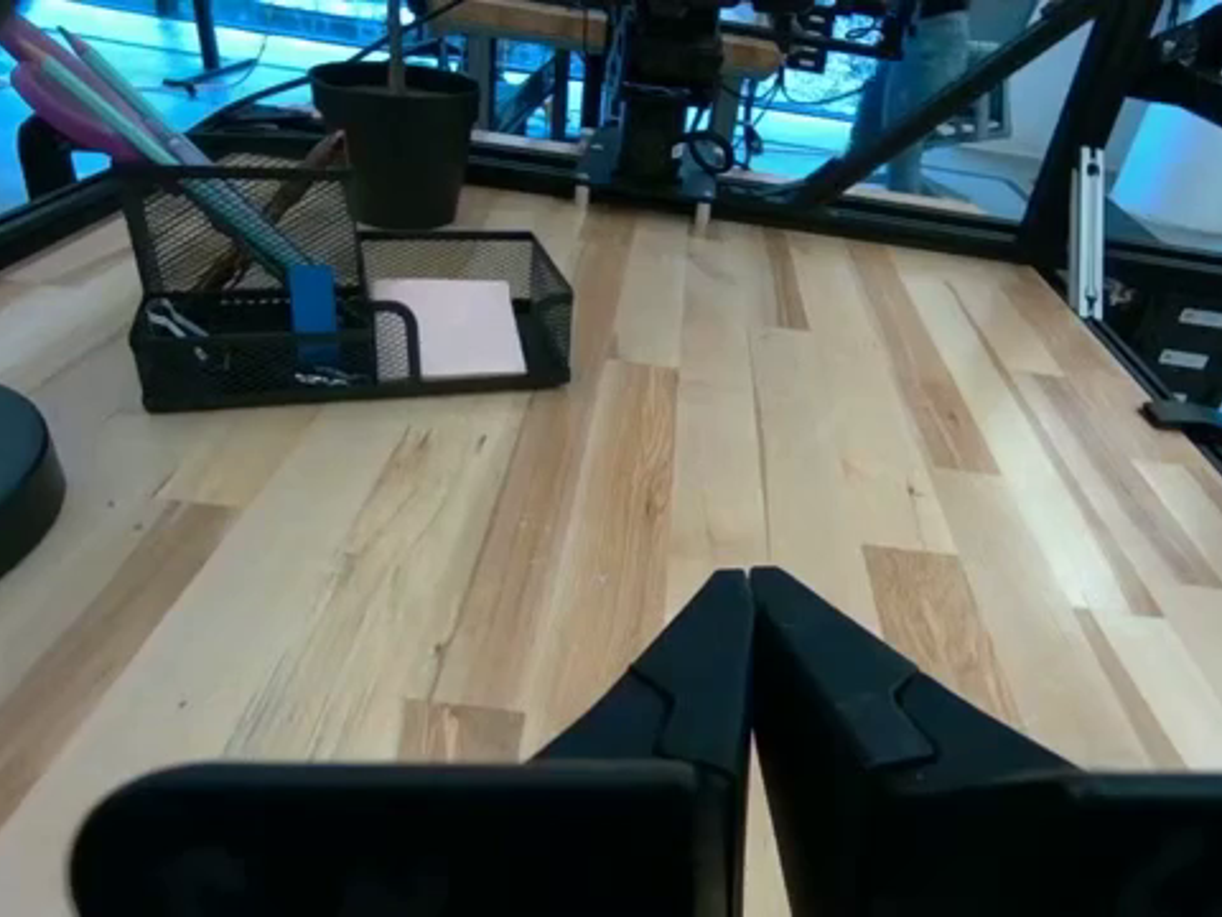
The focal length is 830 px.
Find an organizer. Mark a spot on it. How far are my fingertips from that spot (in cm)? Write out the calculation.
Where the fingertips would meet: pixel (754, 611), depth ≈ 11.0 cm
Organizer: pixel (222, 352), depth ≈ 38.2 cm
Forward = object depth - fingertip depth = 38.2 - 11.0 = 27.2 cm
Right of the fingertips ≈ -22.2 cm
Down from the fingertips ≈ -7.2 cm
Straight-line distance = √(forward² + right² + down²) = √(27.2² + (-22.2)² + (-7.2)²) = 35.8 cm
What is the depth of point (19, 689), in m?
0.255
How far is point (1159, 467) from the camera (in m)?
0.473
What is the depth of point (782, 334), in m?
0.553
